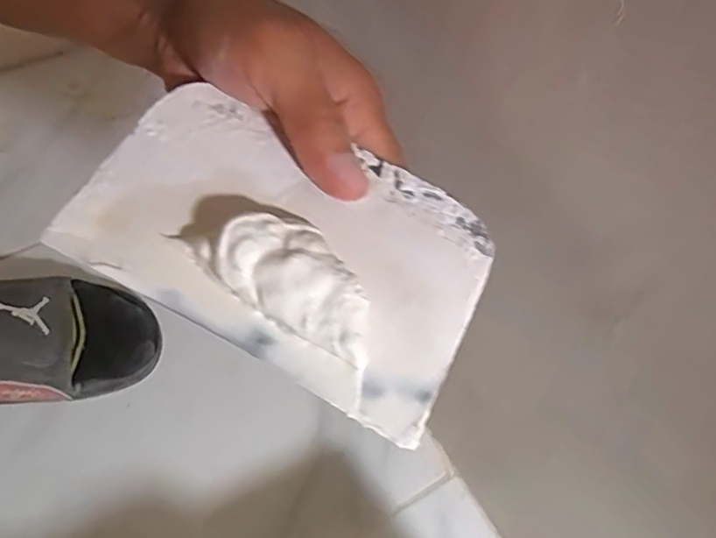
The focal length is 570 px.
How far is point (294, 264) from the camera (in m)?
0.20
